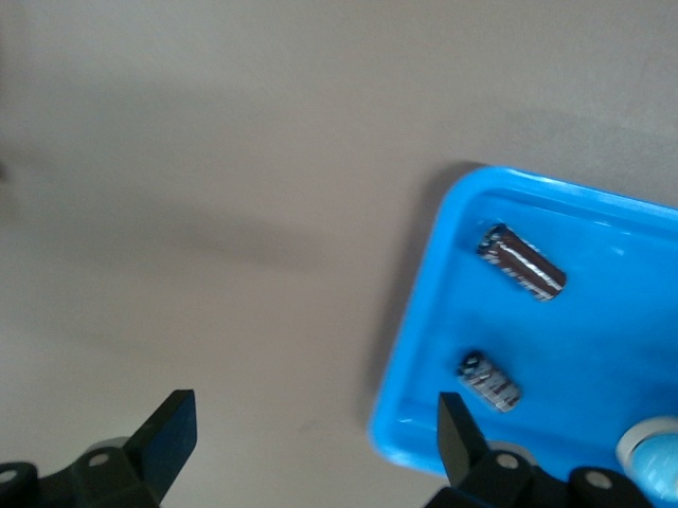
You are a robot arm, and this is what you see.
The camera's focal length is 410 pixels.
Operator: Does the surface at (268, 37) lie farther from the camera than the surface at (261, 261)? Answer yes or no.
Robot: no
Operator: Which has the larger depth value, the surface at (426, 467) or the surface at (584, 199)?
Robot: Given the surface at (426, 467) and the surface at (584, 199), the farther one from the lens is the surface at (426, 467).
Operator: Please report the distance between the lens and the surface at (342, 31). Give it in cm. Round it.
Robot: The surface at (342, 31) has a depth from the camera of 27 cm.
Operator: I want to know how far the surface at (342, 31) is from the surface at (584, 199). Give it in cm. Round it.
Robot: The segment joining the surface at (342, 31) and the surface at (584, 199) has a length of 20 cm.
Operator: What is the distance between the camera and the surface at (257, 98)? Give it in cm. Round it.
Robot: The estimated depth of the surface at (257, 98) from the camera is 29 cm.
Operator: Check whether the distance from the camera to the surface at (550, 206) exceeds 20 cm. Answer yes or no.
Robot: yes
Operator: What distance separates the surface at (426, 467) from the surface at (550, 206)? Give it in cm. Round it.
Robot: The surface at (426, 467) and the surface at (550, 206) sit about 24 cm from each other.
